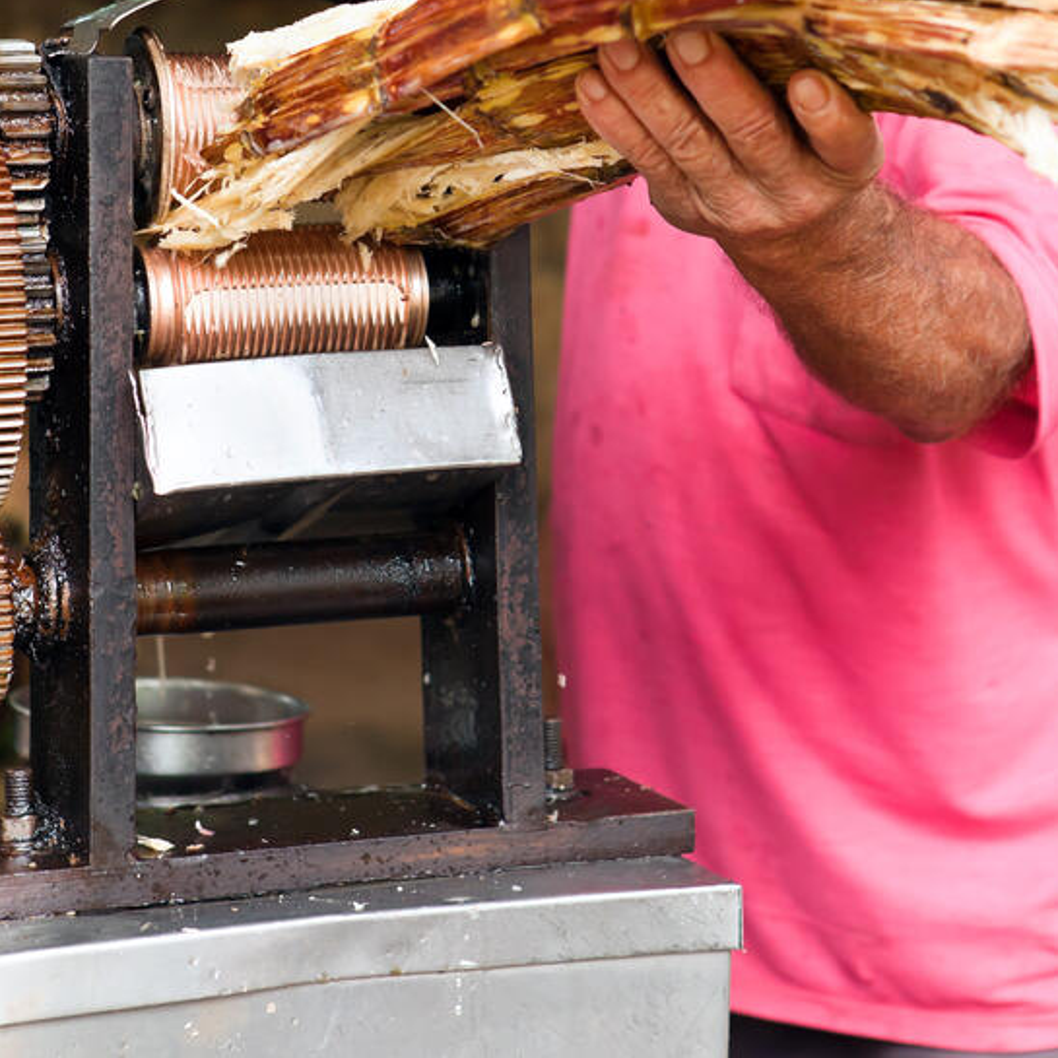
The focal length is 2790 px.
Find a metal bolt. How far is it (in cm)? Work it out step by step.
Pixel: (16, 816)
Edges: (12, 857), (20, 767)
Span in the image = sqrt((20 - 12)^2 + (857 - 767)^2) = 90 px
Real span: about 3.8 cm
Distance from the camera = focal length * real span / span in the image = 2790 * 3.8 / 90 = 117.8 cm
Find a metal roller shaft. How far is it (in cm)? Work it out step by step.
Pixel: (299, 581)
Edges: (136, 596), (470, 569)
Span in the image = sqrt((470 - 136)^2 + (596 - 569)^2) = 335 px
Real span: about 14.9 cm
Distance from the camera = focal length * real span / span in the image = 2790 * 14.9 / 335 = 124.1 cm
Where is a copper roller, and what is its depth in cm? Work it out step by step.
Pixel: (284, 299)
Edges: (150, 309), (428, 290)
Span in the image = sqrt((428 - 150)^2 + (309 - 290)^2) = 279 px
Real span: about 11.8 cm
Distance from the camera = focal length * real span / span in the image = 2790 * 11.8 / 279 = 118.0 cm
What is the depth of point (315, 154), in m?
1.137
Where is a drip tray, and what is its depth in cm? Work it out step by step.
Pixel: (204, 740)
Edges: (14, 725), (301, 744)
Span in the image = sqrt((301 - 14)^2 + (744 - 725)^2) = 288 px
Real span: about 14.1 cm
Distance from the camera = focal length * real span / span in the image = 2790 * 14.1 / 288 = 136.6 cm
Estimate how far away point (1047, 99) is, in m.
1.016
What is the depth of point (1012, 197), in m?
1.267
